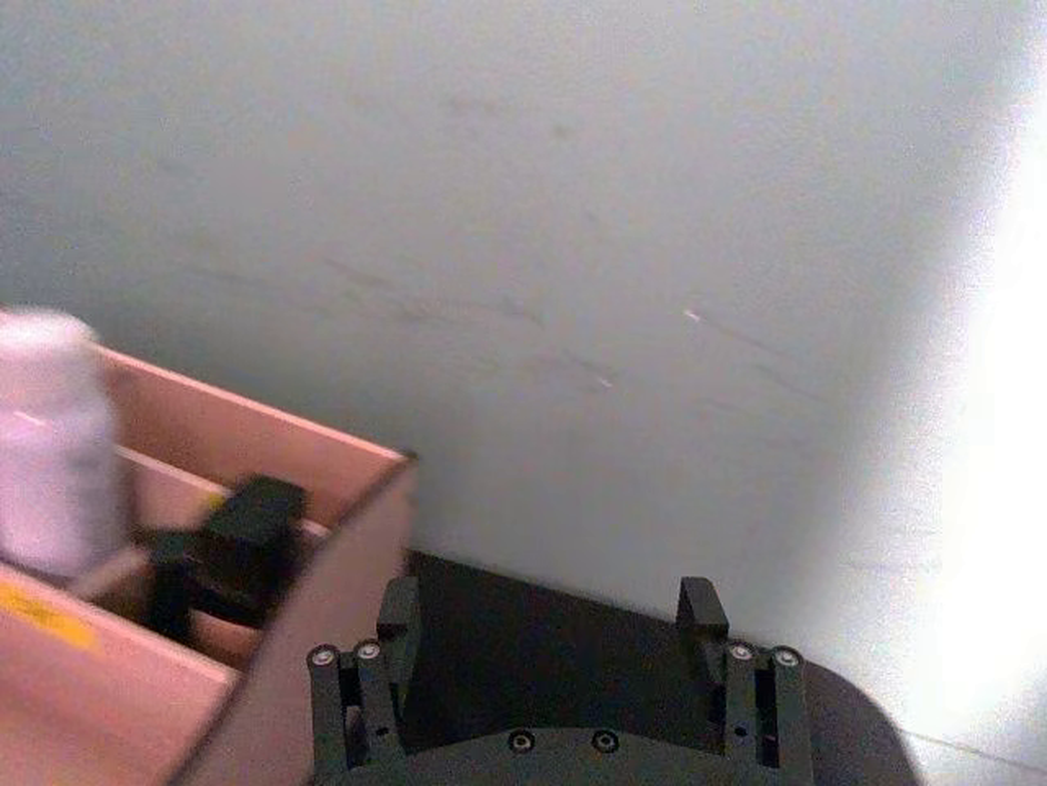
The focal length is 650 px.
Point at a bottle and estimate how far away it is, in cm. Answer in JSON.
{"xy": [59, 483], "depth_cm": 23.9}
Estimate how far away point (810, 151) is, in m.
0.31
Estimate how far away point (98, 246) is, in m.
0.41
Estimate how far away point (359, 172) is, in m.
0.36
